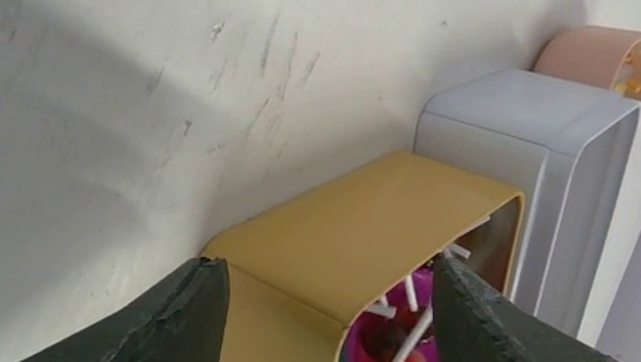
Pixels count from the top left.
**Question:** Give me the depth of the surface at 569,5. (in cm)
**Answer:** 35 centimetres.

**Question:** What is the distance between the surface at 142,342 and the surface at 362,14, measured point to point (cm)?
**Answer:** 14 centimetres.

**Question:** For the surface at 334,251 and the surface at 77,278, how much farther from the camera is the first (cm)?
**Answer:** 3 centimetres.

